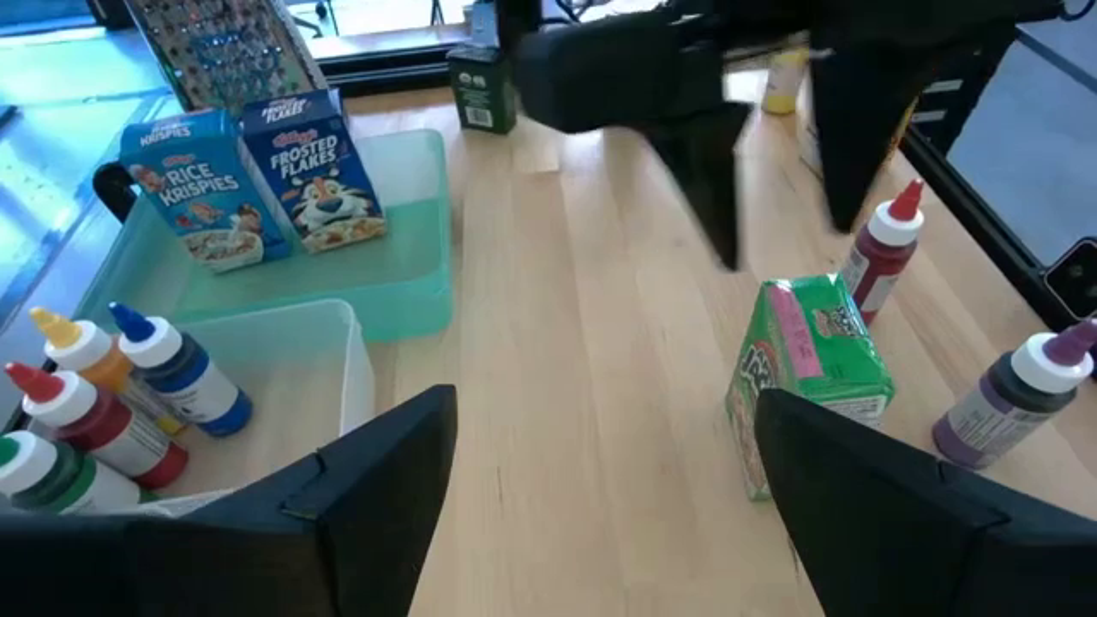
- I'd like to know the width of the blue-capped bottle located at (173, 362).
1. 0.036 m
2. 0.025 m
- 1
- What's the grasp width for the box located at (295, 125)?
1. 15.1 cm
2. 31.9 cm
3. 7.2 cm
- 3
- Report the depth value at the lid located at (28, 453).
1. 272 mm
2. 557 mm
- 1
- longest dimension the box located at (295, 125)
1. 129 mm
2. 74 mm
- 1
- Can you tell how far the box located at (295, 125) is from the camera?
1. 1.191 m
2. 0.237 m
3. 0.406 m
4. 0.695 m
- 3
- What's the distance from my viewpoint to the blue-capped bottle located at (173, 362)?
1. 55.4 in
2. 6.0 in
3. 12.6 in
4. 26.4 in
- 3
